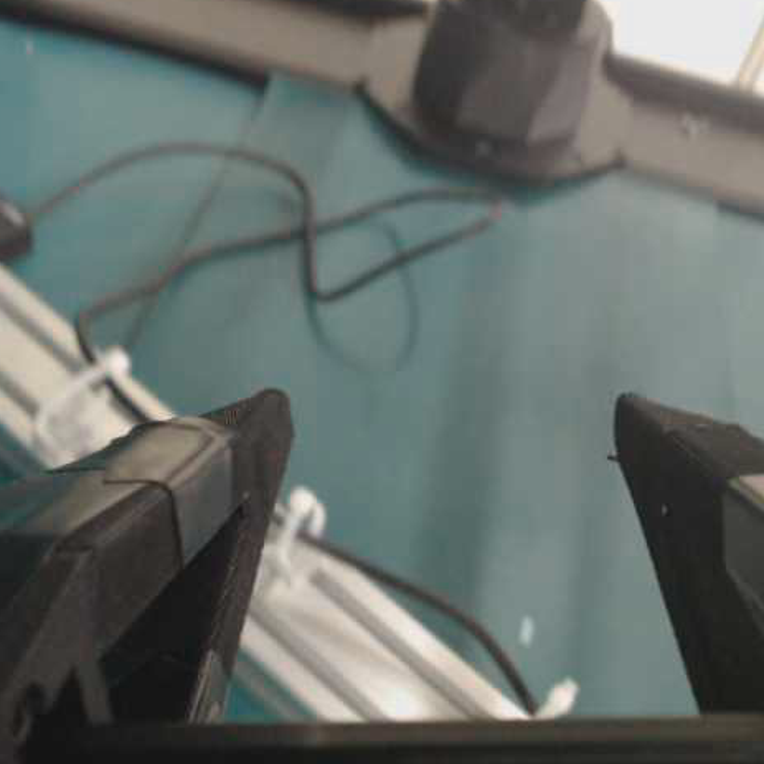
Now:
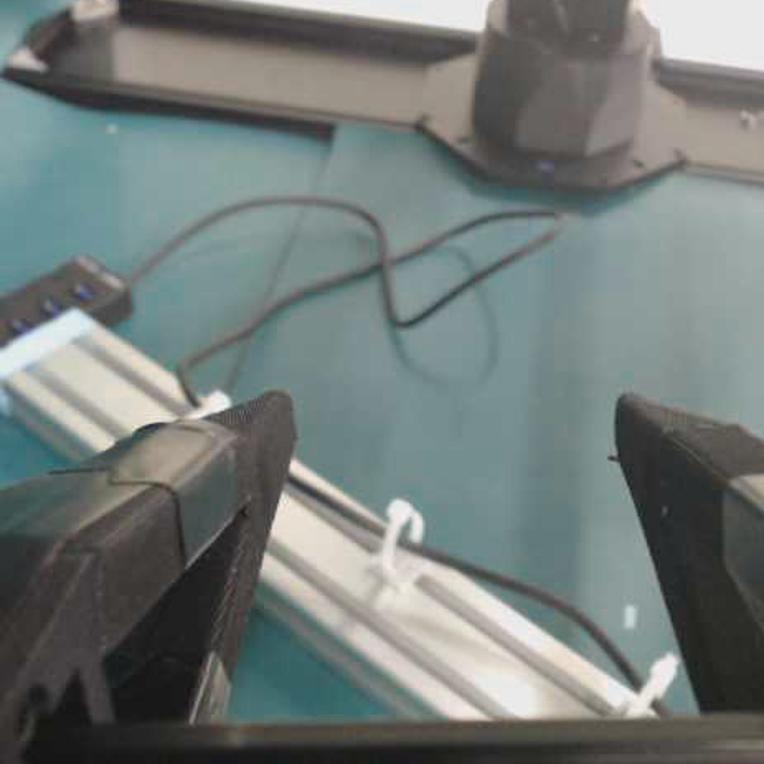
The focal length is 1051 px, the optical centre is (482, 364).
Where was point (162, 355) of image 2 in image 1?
[60, 302]
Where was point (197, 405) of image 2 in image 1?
[92, 361]
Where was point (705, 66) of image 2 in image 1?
[653, 66]
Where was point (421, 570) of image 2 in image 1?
[317, 564]
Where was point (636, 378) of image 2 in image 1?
[558, 379]
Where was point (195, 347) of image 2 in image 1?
[96, 297]
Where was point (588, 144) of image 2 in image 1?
[530, 131]
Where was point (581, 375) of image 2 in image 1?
[500, 371]
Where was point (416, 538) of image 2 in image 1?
[316, 531]
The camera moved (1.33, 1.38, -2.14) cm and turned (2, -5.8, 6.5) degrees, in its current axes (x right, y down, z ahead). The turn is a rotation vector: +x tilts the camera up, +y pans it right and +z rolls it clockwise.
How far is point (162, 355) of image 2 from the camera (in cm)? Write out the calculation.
Match in image 1: (60, 302)
Lens distortion: small
Corrected for the turn = (60, 302) rotated by (-2, 5.8, -6.5) degrees = (177, 381)
Disparity in y = 381 - 355 = 26 px
Pixels from centre = 381 - 364 = 17 px
Depth = (focal length × move down - pixels from centre × move ahead) / disparity = (1051 × 1.38 - 17 × (-2.14)) / 26 = (1450.38 - (-36.38)) / 26 = 1486.76 / 26 = 57.2 cm
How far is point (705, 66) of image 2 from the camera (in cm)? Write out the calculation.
Match in image 1: (653, 66)
Lens distortion: small
Corrected for the turn = (653, 66) rotated by (-2, 5.8, -6.5) degrees = (728, 76)
Disparity in x = 728 - 705 = 23 px
Pixels from centre = 728 - 482 = 246 px
Depth = (focal length × move right - pixels from centre × move ahead) / disparity = (1051 × 1.33 - 246 × (-2.14)) / 23 = (1397.83 - (-526.44)) / 23 = 1924.27 / 23 = 83.7 cm
